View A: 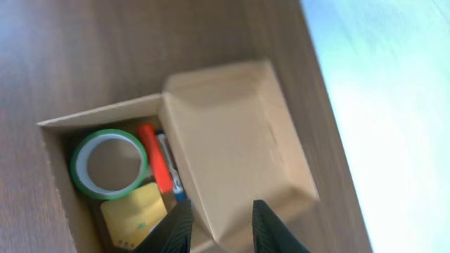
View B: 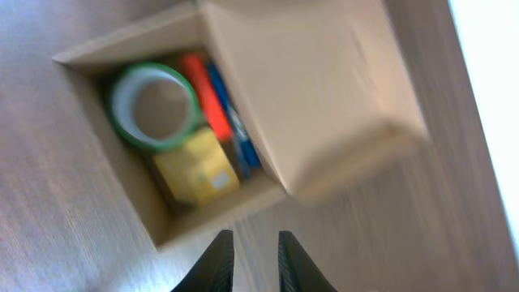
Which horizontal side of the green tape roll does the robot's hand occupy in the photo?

right

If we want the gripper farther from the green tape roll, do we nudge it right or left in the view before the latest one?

right

